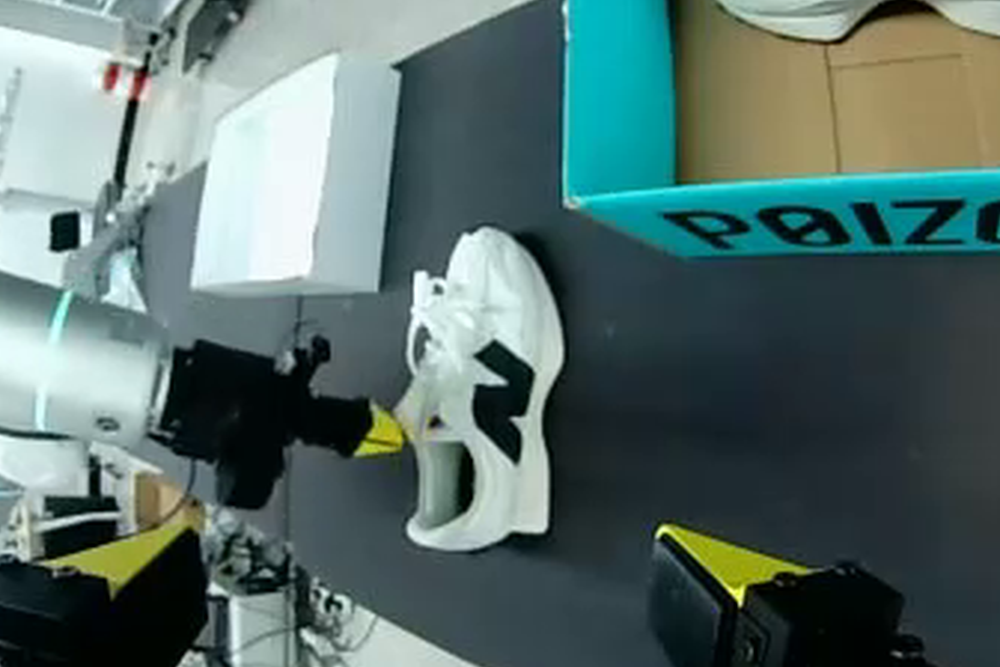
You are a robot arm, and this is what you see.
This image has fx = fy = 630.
Prompt: Which side of the white shoebox at x=296, y=186 do I nudge, left or right, so it ends up farther from the middle of the image?
Response: Right.

Prompt: With x set to the white shoebox at x=296, y=186's center column, would img[:, x:] contain the shoe at x=480, y=340's center?
Response: Yes.

